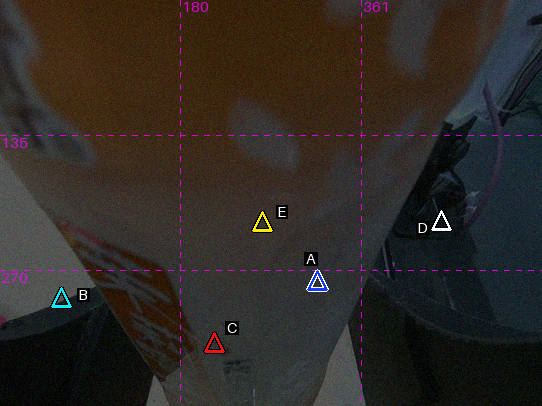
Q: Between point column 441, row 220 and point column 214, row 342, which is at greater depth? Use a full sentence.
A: Between point column 214, row 342 and point column 441, row 220, the one that lies farther from the camera is point column 441, row 220.
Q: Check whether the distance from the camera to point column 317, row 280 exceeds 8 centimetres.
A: nope
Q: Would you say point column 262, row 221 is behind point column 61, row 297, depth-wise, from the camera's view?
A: nope
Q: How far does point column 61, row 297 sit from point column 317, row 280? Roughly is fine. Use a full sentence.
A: distance from point column 317, row 280 to point column 61, row 297 is roughly 38 centimetres
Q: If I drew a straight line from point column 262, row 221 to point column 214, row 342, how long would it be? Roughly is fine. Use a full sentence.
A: Measured point to point, point column 262, row 221 and point column 214, row 342 are 3 centimetres apart.
